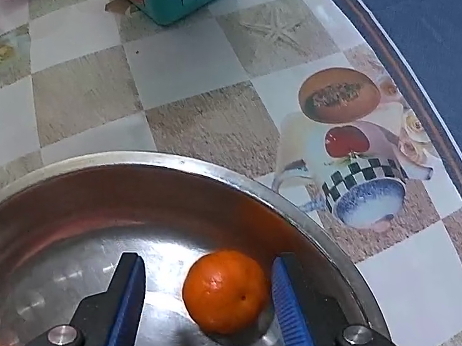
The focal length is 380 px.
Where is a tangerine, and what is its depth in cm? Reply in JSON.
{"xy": [226, 289], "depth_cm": 15.2}
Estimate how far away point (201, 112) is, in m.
0.221
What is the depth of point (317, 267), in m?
0.155
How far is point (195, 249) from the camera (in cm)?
18.7
